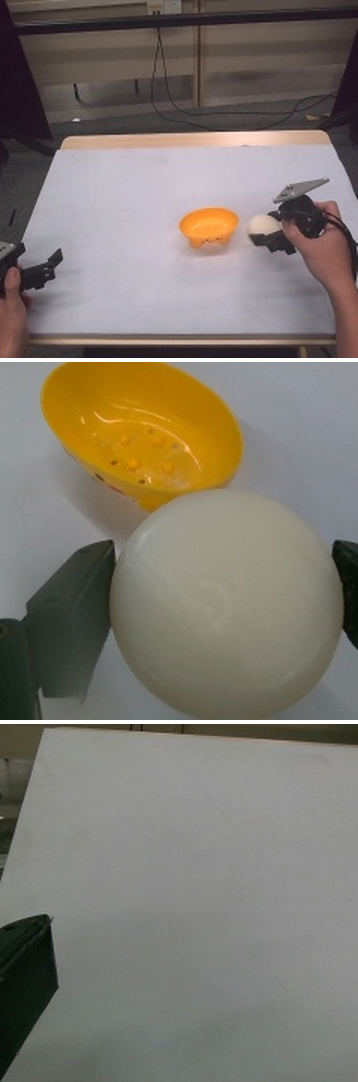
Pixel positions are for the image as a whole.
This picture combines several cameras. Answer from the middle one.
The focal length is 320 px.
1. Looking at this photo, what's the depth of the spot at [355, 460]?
0.201 meters.
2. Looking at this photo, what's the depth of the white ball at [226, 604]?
0.072 meters.
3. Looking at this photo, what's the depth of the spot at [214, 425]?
0.181 meters.
